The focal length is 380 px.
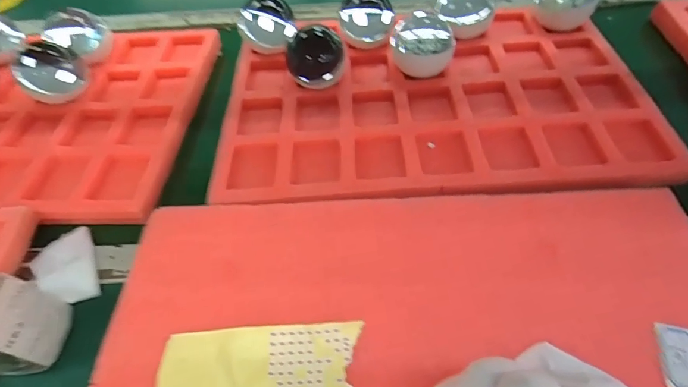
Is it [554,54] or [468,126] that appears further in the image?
[554,54]

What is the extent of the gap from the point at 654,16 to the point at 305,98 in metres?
0.533

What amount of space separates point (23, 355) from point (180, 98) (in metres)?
0.311

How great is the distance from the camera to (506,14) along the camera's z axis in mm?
575

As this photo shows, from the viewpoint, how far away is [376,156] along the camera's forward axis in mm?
419

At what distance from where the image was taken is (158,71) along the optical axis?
54.3 cm

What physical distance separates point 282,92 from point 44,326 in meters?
0.336

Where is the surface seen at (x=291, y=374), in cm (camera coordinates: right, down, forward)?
(-3.7, 13.1, 28.2)

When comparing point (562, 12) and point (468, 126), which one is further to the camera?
point (562, 12)

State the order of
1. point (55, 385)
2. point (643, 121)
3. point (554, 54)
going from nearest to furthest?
point (55, 385)
point (643, 121)
point (554, 54)

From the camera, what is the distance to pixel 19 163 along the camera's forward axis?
459mm

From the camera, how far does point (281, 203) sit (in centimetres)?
38.7

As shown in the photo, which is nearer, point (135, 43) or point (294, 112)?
point (294, 112)

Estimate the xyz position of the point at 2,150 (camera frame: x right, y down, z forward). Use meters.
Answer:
(-0.408, -0.052, 0.478)

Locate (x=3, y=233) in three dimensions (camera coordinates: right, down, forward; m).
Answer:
(-0.323, 0.038, 0.379)

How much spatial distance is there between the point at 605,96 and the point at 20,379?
66.7 cm

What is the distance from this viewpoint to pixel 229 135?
0.451 meters

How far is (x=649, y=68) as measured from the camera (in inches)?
21.65

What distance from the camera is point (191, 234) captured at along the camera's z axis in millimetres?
362

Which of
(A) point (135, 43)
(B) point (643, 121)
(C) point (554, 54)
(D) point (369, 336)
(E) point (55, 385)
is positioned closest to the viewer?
(D) point (369, 336)

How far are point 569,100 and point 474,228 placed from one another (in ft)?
0.737

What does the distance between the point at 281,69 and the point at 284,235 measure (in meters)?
0.272

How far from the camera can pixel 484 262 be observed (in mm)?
333
